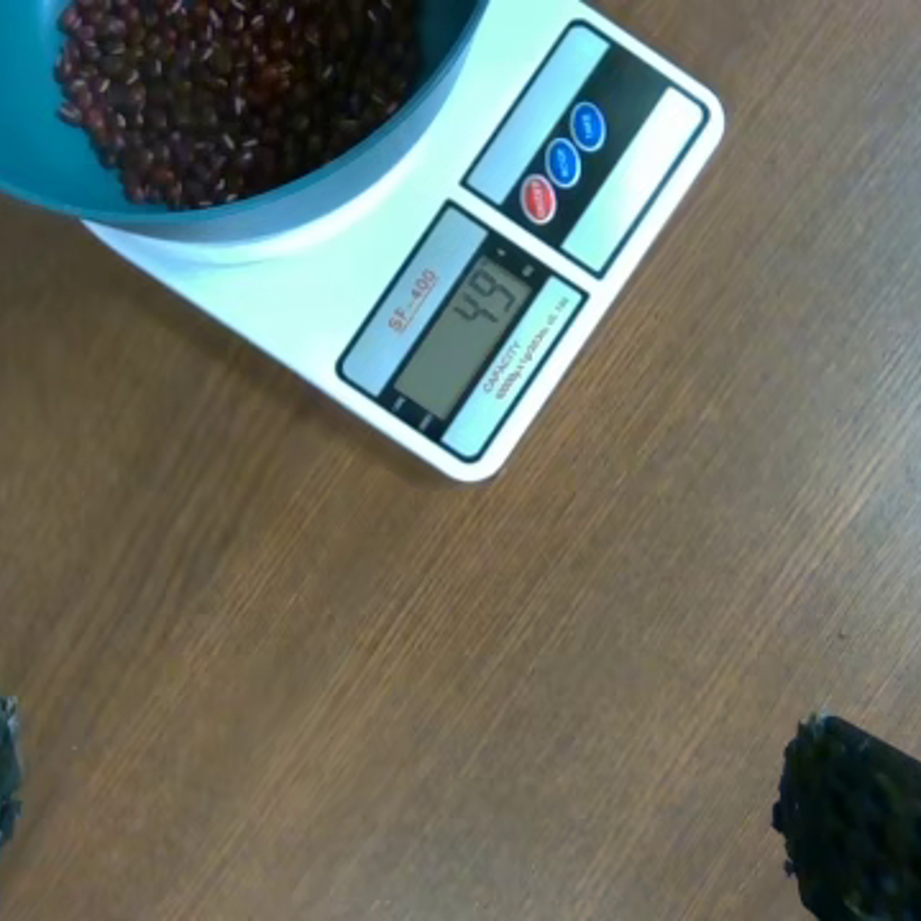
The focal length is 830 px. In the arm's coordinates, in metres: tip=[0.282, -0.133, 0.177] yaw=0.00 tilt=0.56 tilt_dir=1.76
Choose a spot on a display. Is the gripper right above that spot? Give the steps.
Display: pixel (477, 318)
Where the gripper would land: (474, 613)
Error right in the picture: about 0.001 m
Error up in the picture: about 0.096 m
Picture right, in the arm's axes = (cos(yaw), sin(yaw)) = (cos(0.00), sin(0.00)) = (1.000, 0.000)
Picture up, in the arm's axes = (-sin(yaw), cos(yaw)) = (0.000, 1.000)
Move = error right * picture right + error up * picture up = 0.001 * (1.000, 0.000) + 0.096 * (0.000, 1.000) = (0.001, 0.096) m
Goal = tip + move = (0.282, -0.133) + (0.001, 0.096) = (0.283, -0.037) m
Length of the move = sqrt(0.001^2 + 0.096^2) = 0.096 m
Lined up (within 0.02 m)? 0.096 >= 0.02, so no
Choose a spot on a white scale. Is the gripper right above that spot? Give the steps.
White scale: pixel (431, 295)
Where the gripper would land: (474, 613)
Error right in the picture: about -0.014 m
Error up in the picture: about 0.103 m
Picture right, in the arm's axes = (cos(yaw), sin(yaw)) = (cos(0.00), sin(0.00)) = (1.000, 0.000)
Picture up, in the arm's axes = (-sin(yaw), cos(yaw)) = (0.000, 1.000)
Move = error right * picture right + error up * picture up = -0.014 * (1.000, 0.000) + 0.103 * (0.000, 1.000) = (-0.014, 0.103) m
Goal = tip + move = (0.282, -0.133) + (-0.014, 0.103) = (0.268, -0.030) m
Length of the move = sqrt((-0.014)^2 + 0.103^2) = 0.104 m
Lined up (within 0.02 m)? 0.104 >= 0.02, so no
